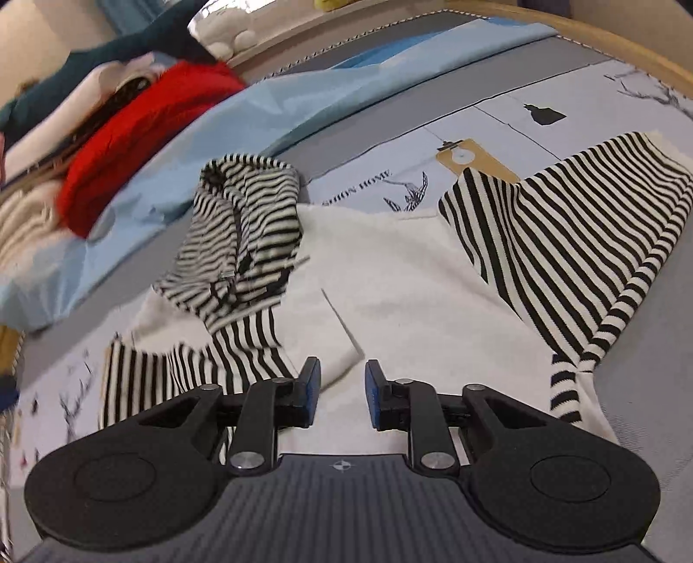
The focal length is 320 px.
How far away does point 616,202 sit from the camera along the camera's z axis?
23.6 cm

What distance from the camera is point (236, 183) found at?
1.666ft

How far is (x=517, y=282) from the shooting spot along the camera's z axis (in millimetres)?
239

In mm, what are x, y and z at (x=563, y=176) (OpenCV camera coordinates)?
(238, -125, 278)

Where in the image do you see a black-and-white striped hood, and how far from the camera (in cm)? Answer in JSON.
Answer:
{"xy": [242, 242], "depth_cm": 41.8}

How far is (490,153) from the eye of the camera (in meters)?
0.350

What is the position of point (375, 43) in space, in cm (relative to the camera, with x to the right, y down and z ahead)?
(9.3, -73.7, 76.1)

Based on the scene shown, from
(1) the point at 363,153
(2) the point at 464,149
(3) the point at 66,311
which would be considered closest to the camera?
(2) the point at 464,149

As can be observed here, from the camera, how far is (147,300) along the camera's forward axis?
406 millimetres

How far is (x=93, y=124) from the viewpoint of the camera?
1.810 ft

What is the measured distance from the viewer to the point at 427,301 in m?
0.278

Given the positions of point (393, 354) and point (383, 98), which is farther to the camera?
point (383, 98)

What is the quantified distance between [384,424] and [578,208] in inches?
11.76

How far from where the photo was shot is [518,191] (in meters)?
0.295

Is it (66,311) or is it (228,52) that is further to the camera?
(228,52)

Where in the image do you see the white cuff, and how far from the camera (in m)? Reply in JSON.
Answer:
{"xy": [333, 333], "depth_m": 0.301}

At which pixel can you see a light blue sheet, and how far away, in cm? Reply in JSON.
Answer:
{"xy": [268, 112], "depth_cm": 53.0}

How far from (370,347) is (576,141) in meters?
0.365

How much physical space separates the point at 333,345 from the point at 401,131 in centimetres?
34.1

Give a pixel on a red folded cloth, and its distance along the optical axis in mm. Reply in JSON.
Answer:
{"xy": [143, 130], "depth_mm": 529}

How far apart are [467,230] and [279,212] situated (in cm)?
22.0
